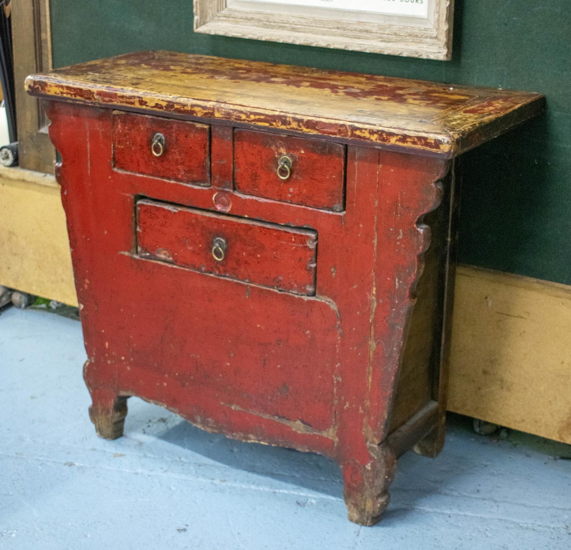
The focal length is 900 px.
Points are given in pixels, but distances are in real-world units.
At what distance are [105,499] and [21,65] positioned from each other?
1678 millimetres

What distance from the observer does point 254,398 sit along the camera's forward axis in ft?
7.89

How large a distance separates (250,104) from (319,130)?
21cm

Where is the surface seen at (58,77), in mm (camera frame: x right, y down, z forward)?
(-591, -515, 2346)

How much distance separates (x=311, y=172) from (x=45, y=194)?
161 cm

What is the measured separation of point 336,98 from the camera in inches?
85.8

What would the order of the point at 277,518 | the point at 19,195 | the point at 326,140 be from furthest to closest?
the point at 19,195, the point at 277,518, the point at 326,140

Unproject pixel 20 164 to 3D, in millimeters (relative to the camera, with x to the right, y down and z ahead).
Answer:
(-1018, -425, 3451)

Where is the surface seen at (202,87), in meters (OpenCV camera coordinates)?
(-0.21, -0.47, 2.28)

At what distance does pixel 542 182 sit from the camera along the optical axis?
7.96 feet

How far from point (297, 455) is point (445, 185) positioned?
937 mm

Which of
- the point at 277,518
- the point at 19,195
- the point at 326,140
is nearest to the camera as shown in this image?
the point at 326,140

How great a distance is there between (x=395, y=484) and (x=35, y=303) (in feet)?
6.01

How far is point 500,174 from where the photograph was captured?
2.48 m

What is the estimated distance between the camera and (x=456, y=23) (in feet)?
7.89

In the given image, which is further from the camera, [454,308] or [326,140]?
[454,308]

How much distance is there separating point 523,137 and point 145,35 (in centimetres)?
130

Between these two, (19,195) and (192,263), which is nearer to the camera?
(192,263)

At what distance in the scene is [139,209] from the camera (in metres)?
2.40

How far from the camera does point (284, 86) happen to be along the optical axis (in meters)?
2.31

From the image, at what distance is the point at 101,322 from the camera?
8.58 feet

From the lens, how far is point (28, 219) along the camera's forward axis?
348 cm
